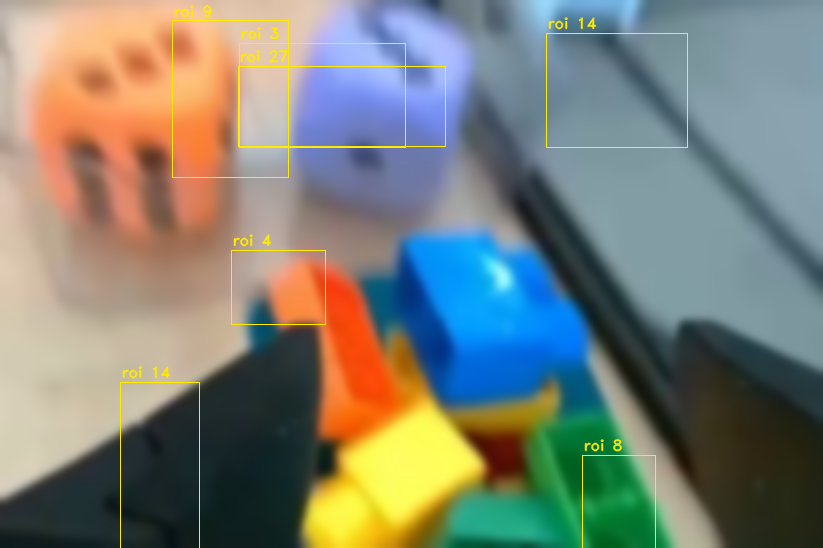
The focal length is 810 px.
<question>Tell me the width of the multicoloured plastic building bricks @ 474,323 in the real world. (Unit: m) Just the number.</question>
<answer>0.059</answer>
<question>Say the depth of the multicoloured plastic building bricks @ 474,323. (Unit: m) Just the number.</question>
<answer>0.277</answer>
